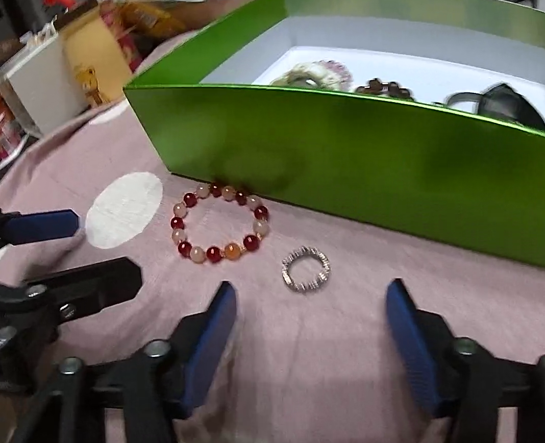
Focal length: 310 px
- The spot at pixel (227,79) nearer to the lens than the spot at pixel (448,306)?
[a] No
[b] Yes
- a
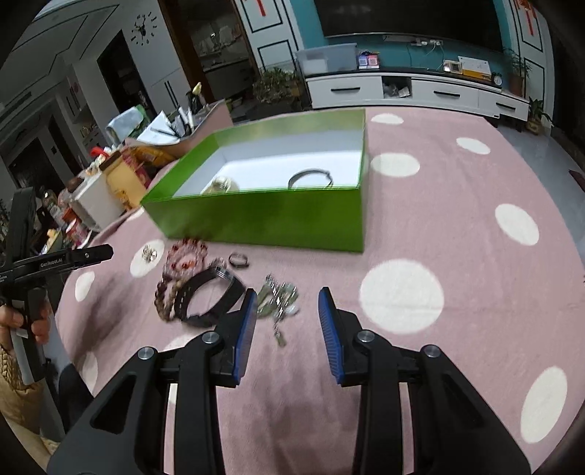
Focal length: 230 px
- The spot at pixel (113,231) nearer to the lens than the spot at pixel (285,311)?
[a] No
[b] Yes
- a
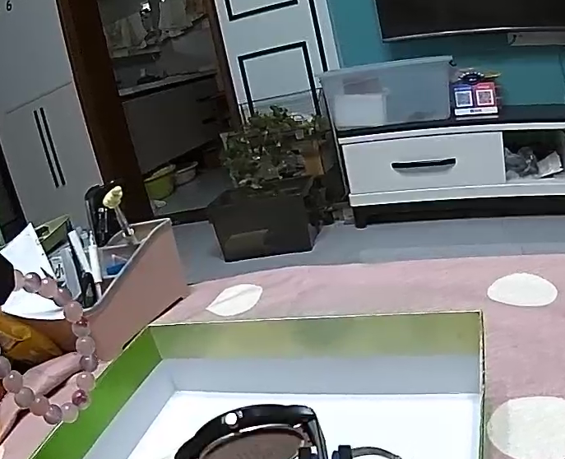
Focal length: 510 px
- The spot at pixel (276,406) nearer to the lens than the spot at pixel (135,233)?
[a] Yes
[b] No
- a
